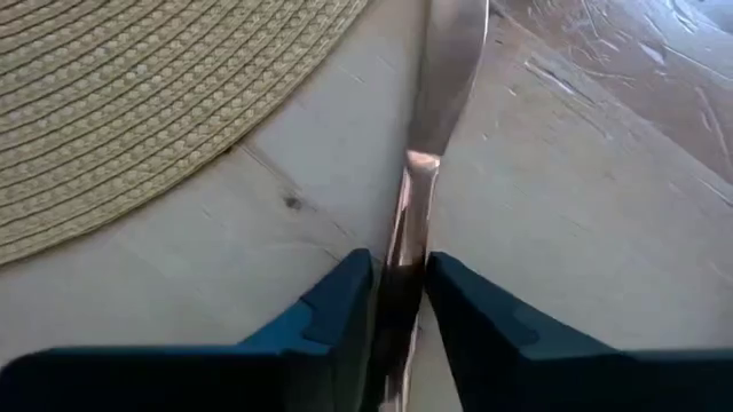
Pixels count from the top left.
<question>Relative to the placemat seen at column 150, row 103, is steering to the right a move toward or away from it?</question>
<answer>away from</answer>
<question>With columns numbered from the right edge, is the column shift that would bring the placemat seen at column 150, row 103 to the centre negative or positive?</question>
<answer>negative</answer>
